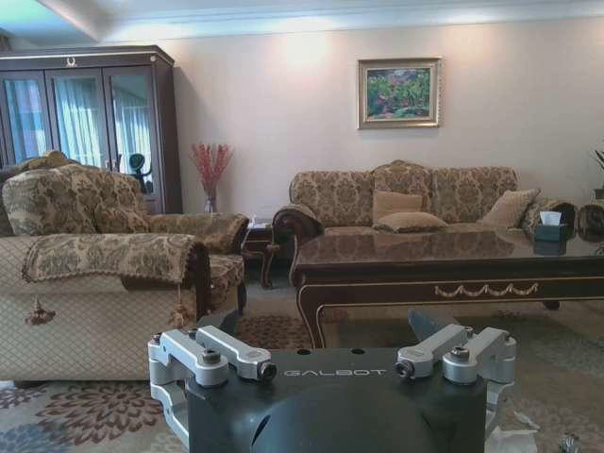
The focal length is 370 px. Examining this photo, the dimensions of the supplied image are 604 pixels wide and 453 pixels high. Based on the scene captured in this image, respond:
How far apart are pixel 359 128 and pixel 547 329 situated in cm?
240.1

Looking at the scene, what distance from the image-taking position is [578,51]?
3532 mm

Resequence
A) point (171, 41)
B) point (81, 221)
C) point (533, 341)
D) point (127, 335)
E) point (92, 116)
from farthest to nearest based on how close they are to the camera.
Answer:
point (171, 41) → point (92, 116) → point (533, 341) → point (81, 221) → point (127, 335)

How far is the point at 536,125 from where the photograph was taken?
11.898ft

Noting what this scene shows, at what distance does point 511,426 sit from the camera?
51.26 inches

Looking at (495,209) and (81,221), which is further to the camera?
(495,209)

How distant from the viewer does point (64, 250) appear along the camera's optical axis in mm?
1408

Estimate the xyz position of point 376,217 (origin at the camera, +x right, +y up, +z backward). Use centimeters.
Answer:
(64.7, 12.6, -332.1)

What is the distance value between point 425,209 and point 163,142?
249.5 centimetres

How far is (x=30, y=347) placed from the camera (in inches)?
61.71

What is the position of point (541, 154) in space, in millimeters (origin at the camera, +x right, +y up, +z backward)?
(2358, 769, -3657)

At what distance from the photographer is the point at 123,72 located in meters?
3.31

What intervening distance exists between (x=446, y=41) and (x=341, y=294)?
3095 millimetres

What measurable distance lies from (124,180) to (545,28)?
398.0 centimetres

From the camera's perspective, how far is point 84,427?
1.36m

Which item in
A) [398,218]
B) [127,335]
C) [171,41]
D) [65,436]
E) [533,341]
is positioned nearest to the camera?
[65,436]

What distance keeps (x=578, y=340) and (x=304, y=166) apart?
263.1 cm

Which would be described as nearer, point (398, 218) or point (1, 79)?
point (398, 218)

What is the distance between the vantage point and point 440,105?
362.8cm

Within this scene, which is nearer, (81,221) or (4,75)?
(81,221)

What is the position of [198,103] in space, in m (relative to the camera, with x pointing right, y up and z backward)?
(-1.055, 1.292, -3.724)

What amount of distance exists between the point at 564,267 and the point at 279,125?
2.80 metres

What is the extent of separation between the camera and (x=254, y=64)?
144.14 inches
